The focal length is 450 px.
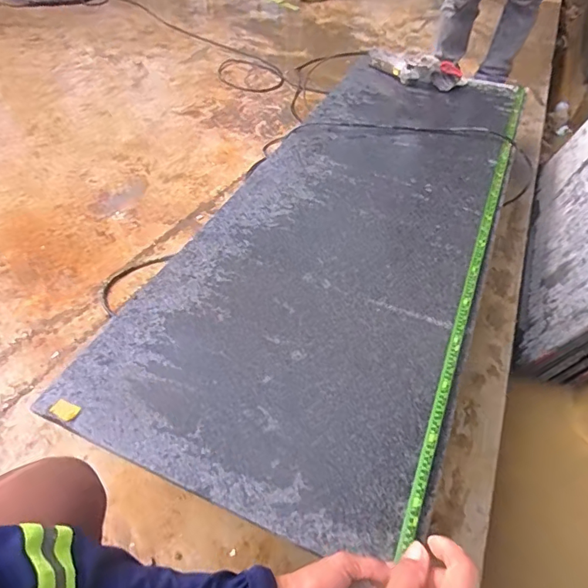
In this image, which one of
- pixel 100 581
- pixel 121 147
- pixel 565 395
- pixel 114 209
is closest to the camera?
pixel 100 581

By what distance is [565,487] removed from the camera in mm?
1037

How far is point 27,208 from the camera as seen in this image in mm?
1338

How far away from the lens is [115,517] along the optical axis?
2.597 ft

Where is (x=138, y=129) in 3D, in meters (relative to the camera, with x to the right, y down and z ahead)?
(-0.572, -0.604, 1.659)

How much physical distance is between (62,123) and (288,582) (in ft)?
5.76

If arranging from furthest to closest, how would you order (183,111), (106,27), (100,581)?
(106,27)
(183,111)
(100,581)

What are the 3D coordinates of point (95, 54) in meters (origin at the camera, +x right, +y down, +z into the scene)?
(-0.910, -1.101, 2.077)

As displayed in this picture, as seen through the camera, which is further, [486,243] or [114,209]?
[114,209]

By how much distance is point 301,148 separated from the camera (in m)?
1.23

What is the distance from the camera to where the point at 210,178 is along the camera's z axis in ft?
4.88

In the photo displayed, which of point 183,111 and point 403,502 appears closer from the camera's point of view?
point 403,502

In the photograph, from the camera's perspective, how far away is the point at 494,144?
1.24 m

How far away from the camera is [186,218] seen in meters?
1.34

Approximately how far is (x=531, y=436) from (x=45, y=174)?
1618 mm

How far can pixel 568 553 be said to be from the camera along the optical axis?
0.95m

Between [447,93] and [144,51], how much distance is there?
60.12 inches

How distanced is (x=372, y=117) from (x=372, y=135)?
0.10m

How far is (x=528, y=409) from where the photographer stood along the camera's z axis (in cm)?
120.8

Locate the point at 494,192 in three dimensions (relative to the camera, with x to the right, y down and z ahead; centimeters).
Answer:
(49.0, -24.7, 110.2)

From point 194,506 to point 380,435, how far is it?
0.38m

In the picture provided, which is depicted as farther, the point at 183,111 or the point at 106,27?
the point at 106,27

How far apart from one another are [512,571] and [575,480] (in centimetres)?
25.0
